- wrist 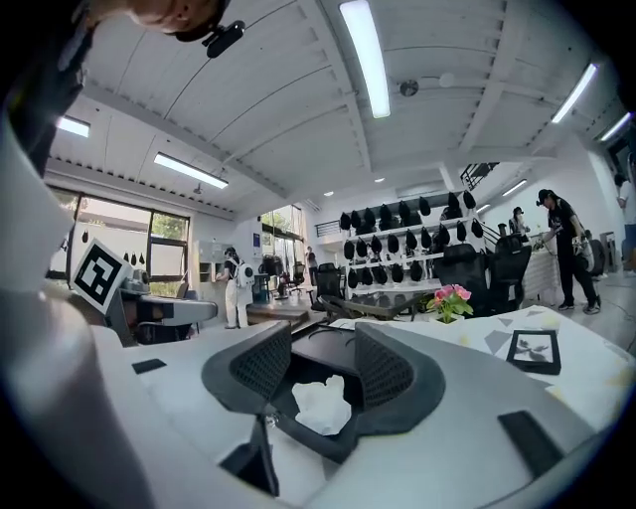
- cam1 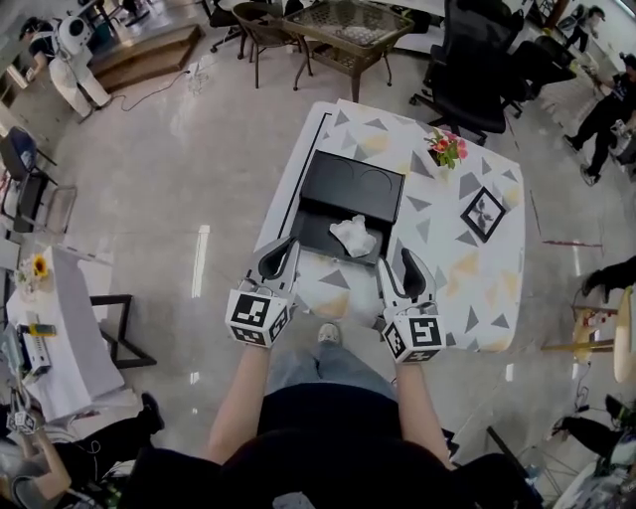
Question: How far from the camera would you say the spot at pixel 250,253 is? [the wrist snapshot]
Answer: Around 4.60 m.

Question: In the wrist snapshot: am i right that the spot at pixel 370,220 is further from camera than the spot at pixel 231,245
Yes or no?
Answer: No

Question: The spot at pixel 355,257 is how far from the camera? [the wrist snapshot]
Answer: Somewhere near 2.12 m.

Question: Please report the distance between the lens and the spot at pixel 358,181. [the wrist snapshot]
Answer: About 2.65 m from the camera.

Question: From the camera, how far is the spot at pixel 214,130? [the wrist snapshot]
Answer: Its depth is about 1.41 m.

